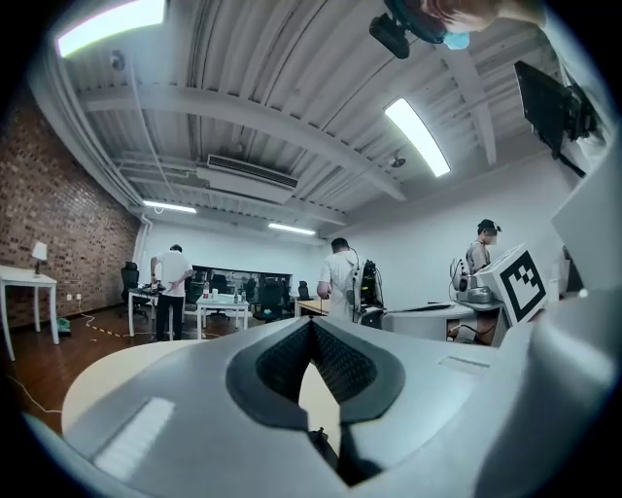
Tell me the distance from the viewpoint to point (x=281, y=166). About 2323 mm from the camera.
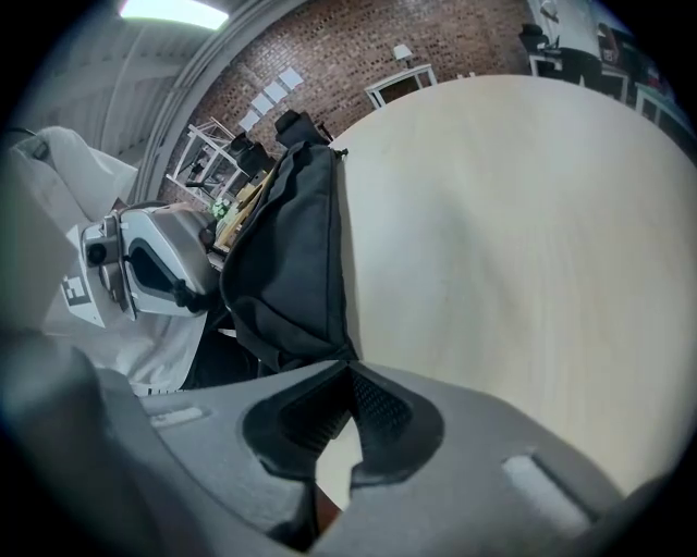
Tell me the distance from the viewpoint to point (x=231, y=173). About 2172 mm from the camera.
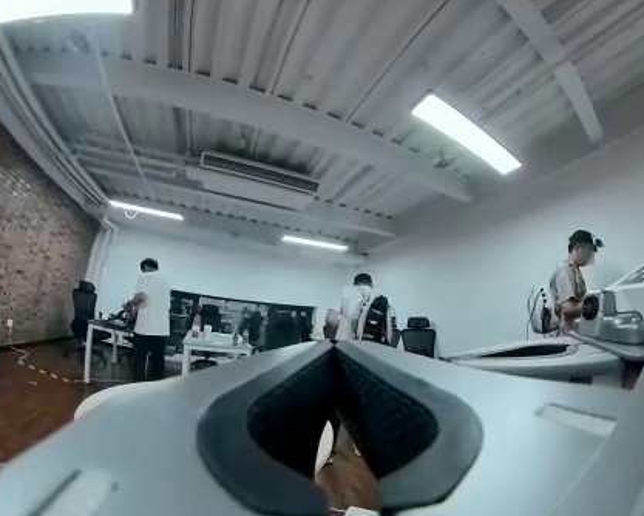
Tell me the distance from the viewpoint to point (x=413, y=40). About 1173 mm from the camera.
